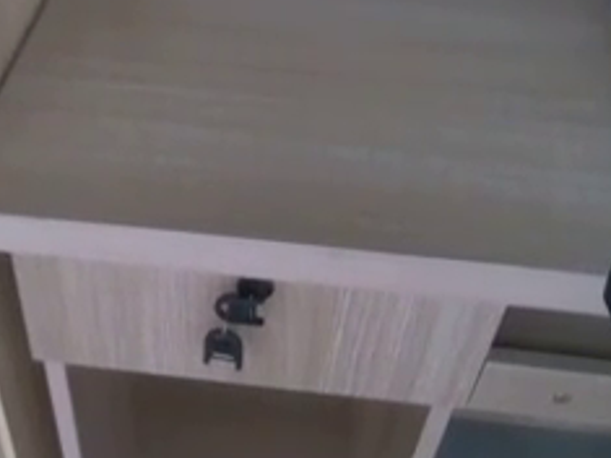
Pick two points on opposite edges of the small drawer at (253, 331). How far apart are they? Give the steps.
Actual size ≈ 26.4 cm
Edge pixels: (24, 305), (482, 357)
Size in pixels = √((482 - 24)² + (357 - 305)²) = 461 px
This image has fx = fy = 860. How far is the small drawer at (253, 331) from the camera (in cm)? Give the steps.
Depth = focal length · actual size / size in pixels = 860 · 26.4 / 461 = 49.2 cm
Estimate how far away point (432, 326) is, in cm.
47.1
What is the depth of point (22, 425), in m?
0.625
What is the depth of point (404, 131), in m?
0.485
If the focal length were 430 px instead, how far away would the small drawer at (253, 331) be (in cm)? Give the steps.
Depth = focal length · actual size / size in pixels = 430 · 26.4 / 461 = 24.6 cm
